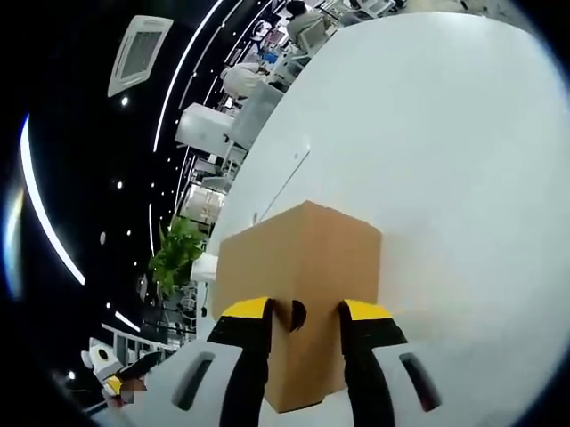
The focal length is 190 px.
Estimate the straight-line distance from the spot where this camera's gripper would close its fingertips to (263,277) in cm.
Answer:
4.1

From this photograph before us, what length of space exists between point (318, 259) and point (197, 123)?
5733 millimetres

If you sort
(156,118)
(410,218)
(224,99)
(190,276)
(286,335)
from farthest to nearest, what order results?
1. (224,99)
2. (156,118)
3. (190,276)
4. (410,218)
5. (286,335)

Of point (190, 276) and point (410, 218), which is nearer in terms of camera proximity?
point (410, 218)

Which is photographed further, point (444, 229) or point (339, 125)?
point (339, 125)

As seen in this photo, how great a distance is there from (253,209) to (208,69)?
6.118 metres

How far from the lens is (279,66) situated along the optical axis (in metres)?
2.239

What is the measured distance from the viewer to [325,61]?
0.451 metres

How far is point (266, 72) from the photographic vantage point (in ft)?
7.010

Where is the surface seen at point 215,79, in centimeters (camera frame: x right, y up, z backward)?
(-260.8, 440.2, -436.4)

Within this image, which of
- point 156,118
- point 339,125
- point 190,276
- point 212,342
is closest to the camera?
point 212,342

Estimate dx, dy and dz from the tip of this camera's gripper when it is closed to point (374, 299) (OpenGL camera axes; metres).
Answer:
(0.057, -0.018, -0.018)

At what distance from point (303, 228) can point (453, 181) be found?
134mm

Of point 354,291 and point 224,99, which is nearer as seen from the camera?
point 354,291

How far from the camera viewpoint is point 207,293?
92.8 cm

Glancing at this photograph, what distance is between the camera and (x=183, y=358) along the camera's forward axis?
0.047 meters

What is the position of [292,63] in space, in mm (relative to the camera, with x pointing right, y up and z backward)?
(-71, 2144, -1963)

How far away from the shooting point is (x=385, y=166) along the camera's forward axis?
0.189 m

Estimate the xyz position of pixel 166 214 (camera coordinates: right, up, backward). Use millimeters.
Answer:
(-4198, 78, -4924)

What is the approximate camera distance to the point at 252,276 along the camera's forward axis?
157mm

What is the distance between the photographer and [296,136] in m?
0.442

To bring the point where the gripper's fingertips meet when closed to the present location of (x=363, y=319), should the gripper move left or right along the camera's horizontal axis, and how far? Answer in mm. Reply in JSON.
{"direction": "right", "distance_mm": 23}

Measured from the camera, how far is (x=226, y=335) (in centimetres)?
6.9

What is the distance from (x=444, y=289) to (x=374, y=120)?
8.72 inches

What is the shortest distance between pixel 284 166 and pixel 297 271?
368mm

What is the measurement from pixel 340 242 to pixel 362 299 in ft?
0.163

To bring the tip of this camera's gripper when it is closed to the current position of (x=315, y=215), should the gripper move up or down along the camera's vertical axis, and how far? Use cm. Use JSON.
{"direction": "up", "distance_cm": 5.6}
